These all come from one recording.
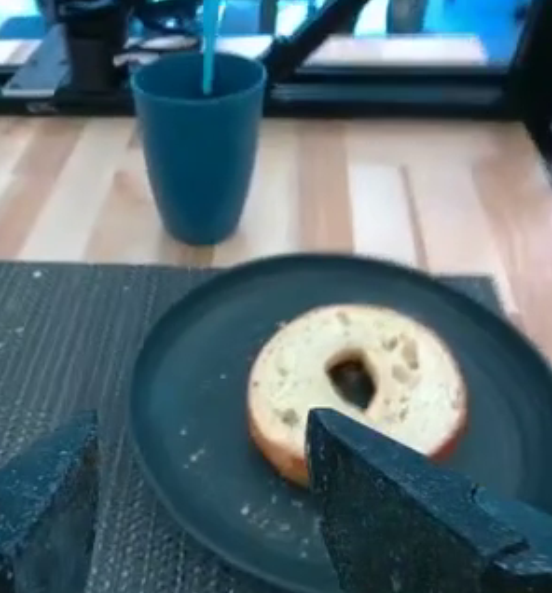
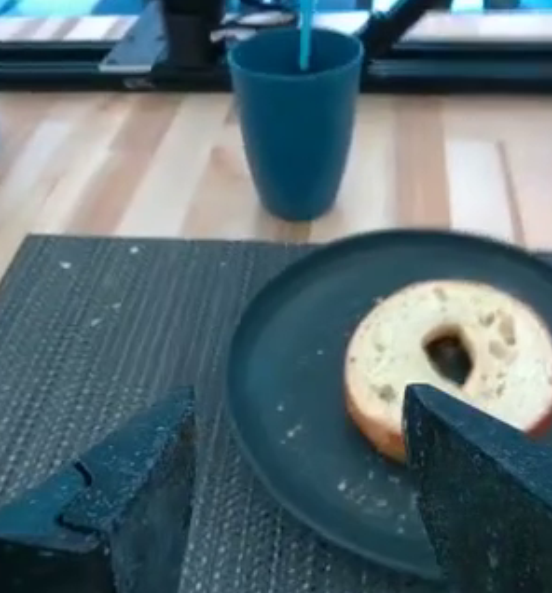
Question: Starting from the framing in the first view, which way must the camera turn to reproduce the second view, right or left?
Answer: left

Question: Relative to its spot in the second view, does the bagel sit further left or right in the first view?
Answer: left

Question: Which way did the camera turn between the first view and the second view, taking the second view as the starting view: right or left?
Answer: right

